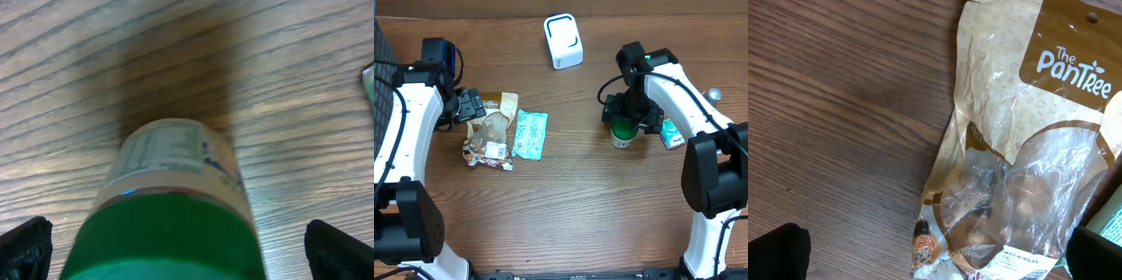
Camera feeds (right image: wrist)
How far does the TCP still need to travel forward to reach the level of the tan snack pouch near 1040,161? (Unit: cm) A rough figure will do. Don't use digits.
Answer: Eight centimetres
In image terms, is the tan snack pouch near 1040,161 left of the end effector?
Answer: No
